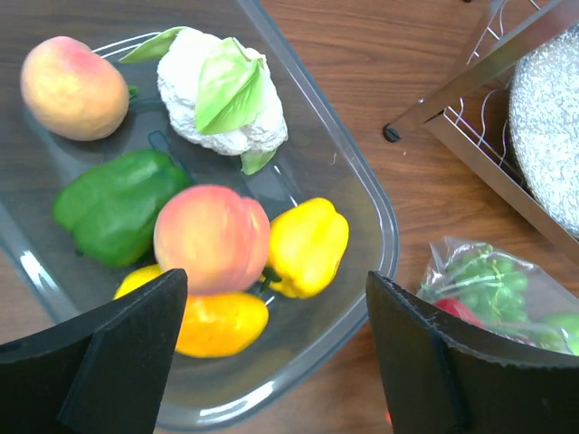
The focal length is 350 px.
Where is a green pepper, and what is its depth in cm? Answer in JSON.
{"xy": [113, 206], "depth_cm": 24.2}
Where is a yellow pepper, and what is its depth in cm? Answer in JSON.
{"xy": [308, 244], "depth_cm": 28.7}
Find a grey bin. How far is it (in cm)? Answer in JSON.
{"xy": [362, 173], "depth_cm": 30.3}
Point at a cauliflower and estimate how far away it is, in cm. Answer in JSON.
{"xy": [222, 95], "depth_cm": 22.7}
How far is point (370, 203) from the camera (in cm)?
30.3
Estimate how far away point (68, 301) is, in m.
0.22
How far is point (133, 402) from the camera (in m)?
0.10
